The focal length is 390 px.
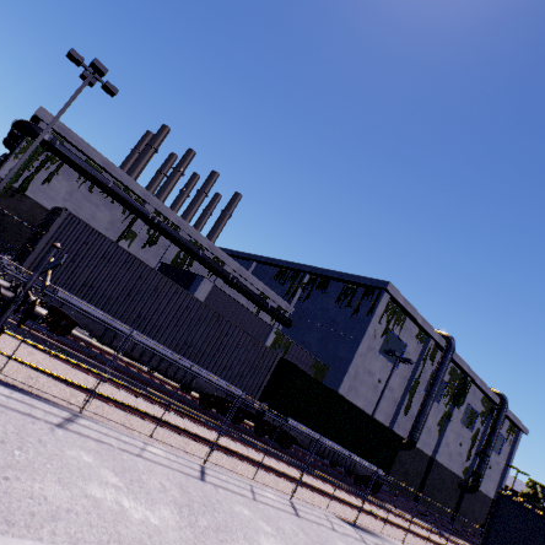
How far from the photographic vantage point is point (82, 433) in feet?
27.0

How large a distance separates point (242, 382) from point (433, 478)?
4017 cm

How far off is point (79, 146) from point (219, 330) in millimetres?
19603

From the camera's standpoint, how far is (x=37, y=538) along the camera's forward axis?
5.12 m

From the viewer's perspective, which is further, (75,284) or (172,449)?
(75,284)

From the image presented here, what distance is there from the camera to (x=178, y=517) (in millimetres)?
8029

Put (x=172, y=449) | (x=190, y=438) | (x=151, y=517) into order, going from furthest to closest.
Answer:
(x=190, y=438) → (x=172, y=449) → (x=151, y=517)

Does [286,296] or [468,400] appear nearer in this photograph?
[286,296]

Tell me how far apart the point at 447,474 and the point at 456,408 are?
27.4 ft

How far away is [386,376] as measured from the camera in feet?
134

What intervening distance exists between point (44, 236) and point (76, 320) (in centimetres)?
325

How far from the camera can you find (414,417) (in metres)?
45.1

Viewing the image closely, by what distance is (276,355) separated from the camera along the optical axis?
20.2m

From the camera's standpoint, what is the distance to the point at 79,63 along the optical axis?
14.8 metres

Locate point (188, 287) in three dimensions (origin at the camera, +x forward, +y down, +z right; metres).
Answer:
(28.66, 1.07, -6.30)

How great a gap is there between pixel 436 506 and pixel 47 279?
187 feet

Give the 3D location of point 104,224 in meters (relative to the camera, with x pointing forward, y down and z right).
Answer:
(30.52, -3.98, -13.78)

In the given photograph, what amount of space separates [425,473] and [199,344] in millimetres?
40776

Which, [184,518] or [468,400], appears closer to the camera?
[184,518]

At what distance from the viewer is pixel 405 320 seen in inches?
1638

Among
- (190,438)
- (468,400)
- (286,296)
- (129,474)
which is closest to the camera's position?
(129,474)

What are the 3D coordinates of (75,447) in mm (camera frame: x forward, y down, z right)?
(7567, 3368, -3844)

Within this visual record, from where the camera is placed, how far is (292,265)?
153ft
